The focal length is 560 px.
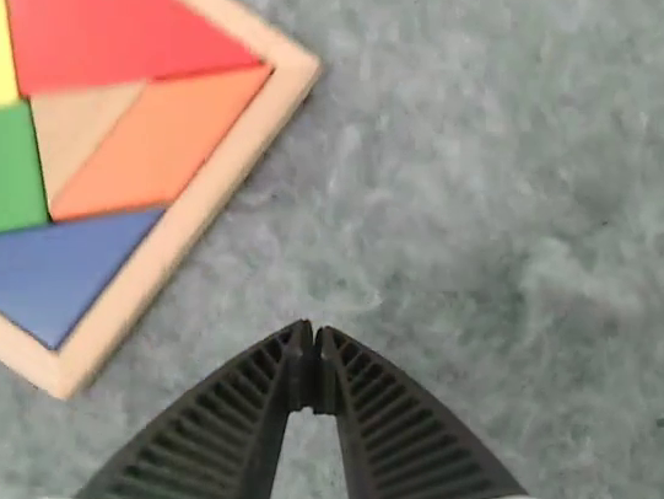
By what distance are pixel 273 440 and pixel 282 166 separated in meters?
0.091

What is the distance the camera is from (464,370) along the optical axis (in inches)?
6.60

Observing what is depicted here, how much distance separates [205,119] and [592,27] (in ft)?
0.414

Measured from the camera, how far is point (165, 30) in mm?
165

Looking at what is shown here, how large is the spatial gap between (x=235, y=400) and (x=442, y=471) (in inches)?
1.51

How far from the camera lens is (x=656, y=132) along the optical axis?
17.8 cm

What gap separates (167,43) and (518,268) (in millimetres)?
125

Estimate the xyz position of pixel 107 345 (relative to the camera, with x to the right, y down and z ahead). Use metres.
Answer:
(-0.063, 0.027, 0.159)

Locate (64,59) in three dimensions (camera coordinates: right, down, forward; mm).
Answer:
(-78, -55, 163)

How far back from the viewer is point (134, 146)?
0.161m

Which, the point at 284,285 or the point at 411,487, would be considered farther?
the point at 284,285

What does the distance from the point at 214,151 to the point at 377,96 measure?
0.177ft

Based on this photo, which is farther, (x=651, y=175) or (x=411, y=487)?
(x=651, y=175)

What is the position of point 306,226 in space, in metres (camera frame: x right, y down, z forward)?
(-0.008, -0.007, 0.170)

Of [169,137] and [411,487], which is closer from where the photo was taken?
[411,487]

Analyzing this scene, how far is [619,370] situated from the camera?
6.69 inches

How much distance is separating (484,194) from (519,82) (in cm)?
3.8

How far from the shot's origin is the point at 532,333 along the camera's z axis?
0.556ft

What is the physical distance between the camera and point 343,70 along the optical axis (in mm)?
175

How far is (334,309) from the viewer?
0.551 ft

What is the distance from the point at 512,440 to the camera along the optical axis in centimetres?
16.6
